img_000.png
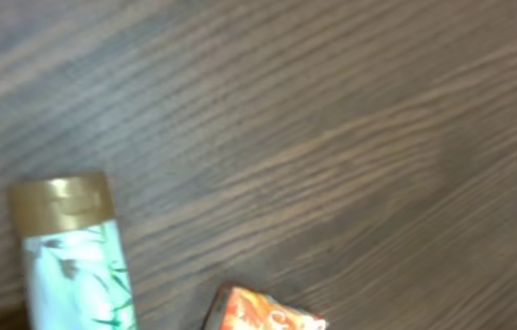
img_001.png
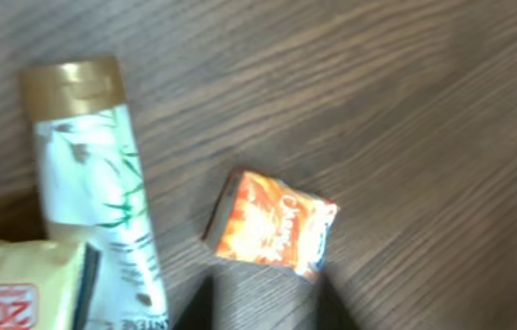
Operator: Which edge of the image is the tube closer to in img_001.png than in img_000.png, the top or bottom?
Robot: top
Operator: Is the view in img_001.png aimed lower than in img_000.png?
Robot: yes
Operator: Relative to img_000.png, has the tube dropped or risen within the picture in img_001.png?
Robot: risen
